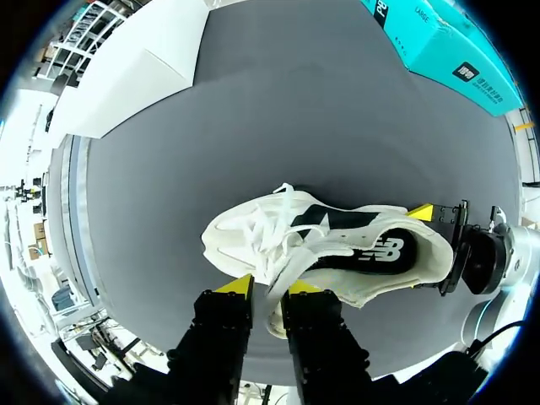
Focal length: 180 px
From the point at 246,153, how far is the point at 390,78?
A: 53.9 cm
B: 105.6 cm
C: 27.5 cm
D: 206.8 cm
C
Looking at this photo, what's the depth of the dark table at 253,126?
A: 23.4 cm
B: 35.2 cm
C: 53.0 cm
A
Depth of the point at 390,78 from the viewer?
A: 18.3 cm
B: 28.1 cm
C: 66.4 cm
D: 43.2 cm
A
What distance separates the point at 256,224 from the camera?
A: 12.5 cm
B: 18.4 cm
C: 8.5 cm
B
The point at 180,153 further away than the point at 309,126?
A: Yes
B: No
A
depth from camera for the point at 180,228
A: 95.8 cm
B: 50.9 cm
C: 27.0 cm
C
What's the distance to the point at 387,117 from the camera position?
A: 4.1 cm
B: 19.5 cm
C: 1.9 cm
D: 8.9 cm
B
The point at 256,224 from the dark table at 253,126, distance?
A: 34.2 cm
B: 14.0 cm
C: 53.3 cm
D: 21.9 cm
B
